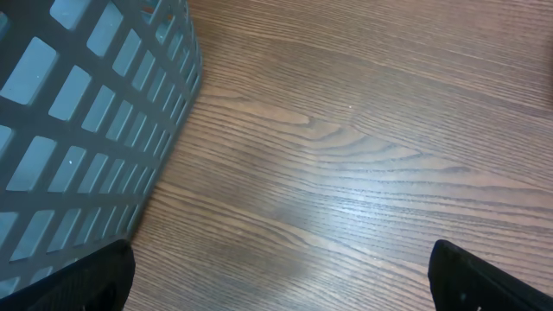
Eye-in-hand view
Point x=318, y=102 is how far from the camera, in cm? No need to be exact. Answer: 33 cm.
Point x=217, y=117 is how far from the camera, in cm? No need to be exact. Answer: 32 cm.
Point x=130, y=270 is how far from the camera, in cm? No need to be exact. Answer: 9 cm.
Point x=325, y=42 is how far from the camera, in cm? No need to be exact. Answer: 34 cm.
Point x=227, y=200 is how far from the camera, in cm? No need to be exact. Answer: 31 cm.
